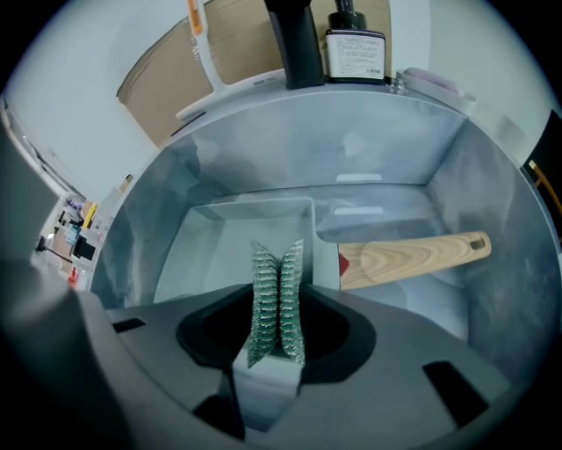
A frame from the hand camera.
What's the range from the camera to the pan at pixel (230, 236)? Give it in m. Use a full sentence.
The camera sees the pan at pixel (230, 236) at a depth of 0.194 meters.
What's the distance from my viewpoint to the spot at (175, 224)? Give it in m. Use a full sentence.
The depth of the spot at (175, 224) is 0.170 meters.
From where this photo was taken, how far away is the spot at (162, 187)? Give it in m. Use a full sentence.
The range from the camera to the spot at (162, 187) is 0.150 meters.
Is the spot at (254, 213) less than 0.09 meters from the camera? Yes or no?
no
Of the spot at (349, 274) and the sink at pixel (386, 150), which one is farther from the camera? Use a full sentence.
Between the sink at pixel (386, 150) and the spot at (349, 274), the object deeper in the scene is the sink at pixel (386, 150).
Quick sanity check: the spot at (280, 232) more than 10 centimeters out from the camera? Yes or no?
yes
